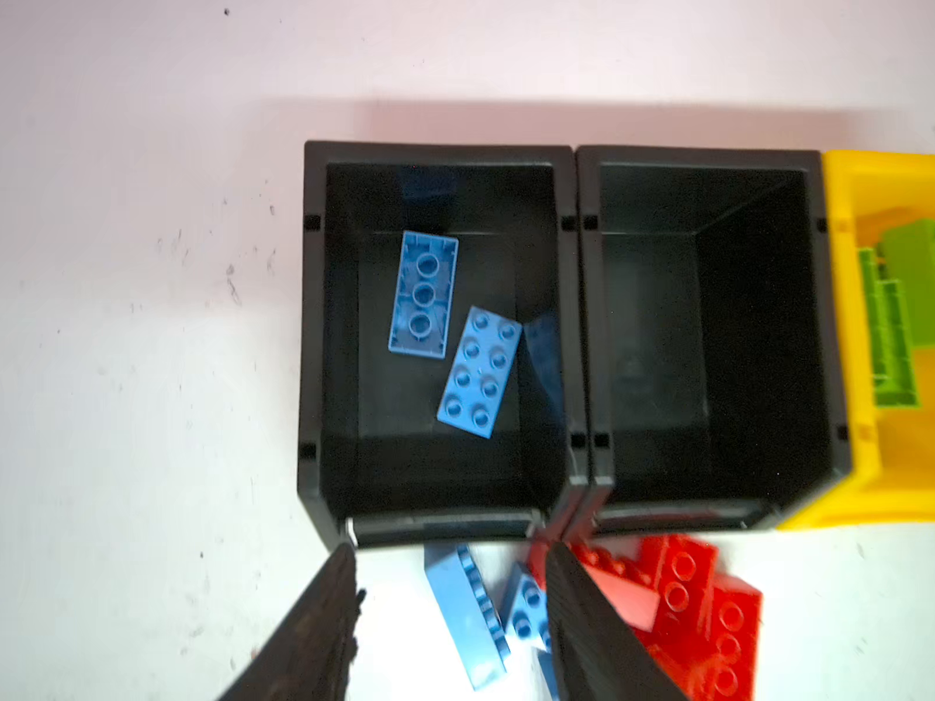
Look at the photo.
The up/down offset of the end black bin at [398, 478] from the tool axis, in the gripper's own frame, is 8.4 cm down.
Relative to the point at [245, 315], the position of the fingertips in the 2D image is lower.
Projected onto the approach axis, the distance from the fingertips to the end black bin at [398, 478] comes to 11.3 cm.
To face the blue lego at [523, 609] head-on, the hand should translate 4.1 cm to the right and 13.2 cm down.
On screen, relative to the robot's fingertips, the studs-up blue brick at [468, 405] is higher.
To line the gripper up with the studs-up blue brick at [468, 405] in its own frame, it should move 1.1 cm to the right and 4.1 cm down.
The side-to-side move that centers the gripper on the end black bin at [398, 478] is 3.0 cm to the left.
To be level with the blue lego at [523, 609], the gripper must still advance 6.9 cm.
